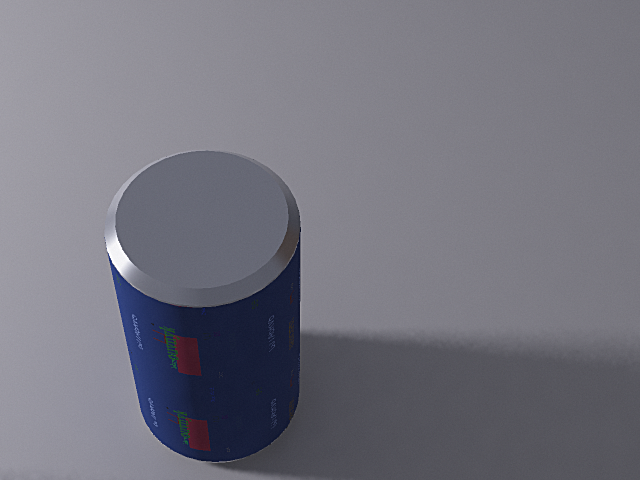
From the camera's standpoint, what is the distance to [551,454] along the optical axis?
1.630ft

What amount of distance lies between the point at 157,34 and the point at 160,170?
228mm

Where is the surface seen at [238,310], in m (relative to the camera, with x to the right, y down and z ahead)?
(-0.027, 0.023, 0.403)

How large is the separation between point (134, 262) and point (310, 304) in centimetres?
15.0

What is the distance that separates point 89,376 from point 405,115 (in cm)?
20.3

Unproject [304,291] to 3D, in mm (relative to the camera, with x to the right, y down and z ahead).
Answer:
(-7, 23, 541)

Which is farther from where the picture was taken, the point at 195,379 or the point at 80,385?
the point at 80,385

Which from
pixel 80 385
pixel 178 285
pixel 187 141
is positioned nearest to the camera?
pixel 178 285

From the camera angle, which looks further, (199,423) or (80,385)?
(80,385)

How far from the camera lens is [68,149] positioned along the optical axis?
58.7cm

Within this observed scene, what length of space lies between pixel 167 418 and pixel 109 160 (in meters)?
0.16

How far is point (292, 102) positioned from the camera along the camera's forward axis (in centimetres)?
60.8

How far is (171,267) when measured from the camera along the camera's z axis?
0.40 m

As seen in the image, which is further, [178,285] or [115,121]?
[115,121]

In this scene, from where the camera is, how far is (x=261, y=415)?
46.8 centimetres

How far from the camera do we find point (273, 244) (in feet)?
1.33

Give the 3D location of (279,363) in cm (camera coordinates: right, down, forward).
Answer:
(-1.5, 4.5, 44.9)

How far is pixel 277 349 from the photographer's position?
0.44 metres

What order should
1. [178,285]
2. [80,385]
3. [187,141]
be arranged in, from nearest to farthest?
[178,285] → [80,385] → [187,141]

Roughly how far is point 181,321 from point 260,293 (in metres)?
0.03

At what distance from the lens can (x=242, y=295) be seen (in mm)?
398

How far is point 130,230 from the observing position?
40.8 centimetres

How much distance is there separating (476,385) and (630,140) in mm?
161
